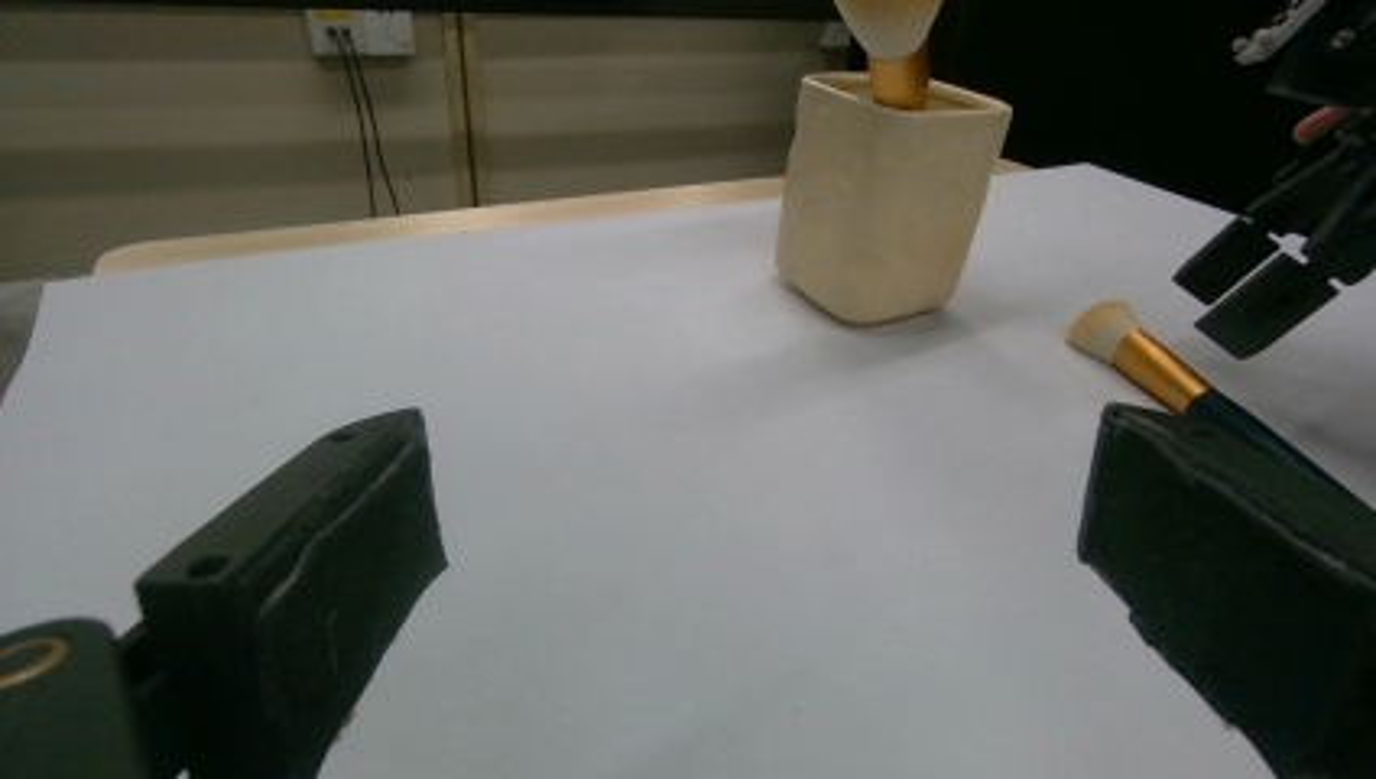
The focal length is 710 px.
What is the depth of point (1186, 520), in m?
0.075
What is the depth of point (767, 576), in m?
0.221
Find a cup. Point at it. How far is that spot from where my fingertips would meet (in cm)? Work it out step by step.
Where the fingertips would meet: pixel (753, 431), depth ≈ 11.2 cm
Cup: pixel (890, 196), depth ≈ 32.0 cm
Forward = object depth − fingertip depth = 32.0 − 11.2 = 20.8 cm
Right of the fingertips ≈ 8.3 cm
Down from the fingertips ≈ -9.5 cm
Total distance = √(forward² + right² + down²) = √(20.8² + 8.3² + (-9.5)²) = 24.3 cm
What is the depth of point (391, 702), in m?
0.175
